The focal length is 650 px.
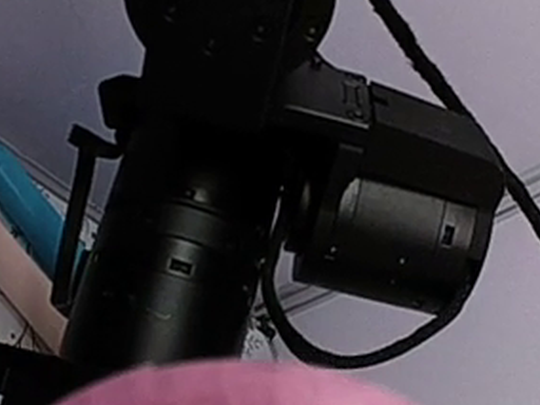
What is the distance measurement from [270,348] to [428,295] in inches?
23.86

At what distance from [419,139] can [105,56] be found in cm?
44.0

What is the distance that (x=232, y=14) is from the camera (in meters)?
0.163

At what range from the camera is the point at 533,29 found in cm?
61.8

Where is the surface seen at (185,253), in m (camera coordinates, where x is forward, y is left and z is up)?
(0.184, 0.024, -0.015)

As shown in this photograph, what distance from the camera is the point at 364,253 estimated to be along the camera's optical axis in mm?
201

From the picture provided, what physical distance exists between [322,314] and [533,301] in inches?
10.74

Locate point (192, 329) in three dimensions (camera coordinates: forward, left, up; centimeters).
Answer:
(18.1, 2.2, -3.6)

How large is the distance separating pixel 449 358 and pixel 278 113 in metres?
0.592

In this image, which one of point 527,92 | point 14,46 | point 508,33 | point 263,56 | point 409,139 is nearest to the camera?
point 263,56

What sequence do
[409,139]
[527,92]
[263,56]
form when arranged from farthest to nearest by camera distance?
[527,92] → [409,139] → [263,56]

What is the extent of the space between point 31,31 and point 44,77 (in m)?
0.054

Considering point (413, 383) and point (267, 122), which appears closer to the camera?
point (267, 122)

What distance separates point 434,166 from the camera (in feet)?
0.650

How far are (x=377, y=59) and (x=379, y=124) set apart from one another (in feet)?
1.486

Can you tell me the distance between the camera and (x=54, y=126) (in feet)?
2.057

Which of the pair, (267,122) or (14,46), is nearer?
(267,122)

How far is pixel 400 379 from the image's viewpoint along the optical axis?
72.4 cm

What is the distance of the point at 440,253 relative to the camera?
0.201 meters

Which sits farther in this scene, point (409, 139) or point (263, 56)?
point (409, 139)

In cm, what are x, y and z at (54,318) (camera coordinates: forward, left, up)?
(45.7, 16.0, -8.5)

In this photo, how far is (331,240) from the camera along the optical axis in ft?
0.655

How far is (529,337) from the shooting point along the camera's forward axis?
2.179ft
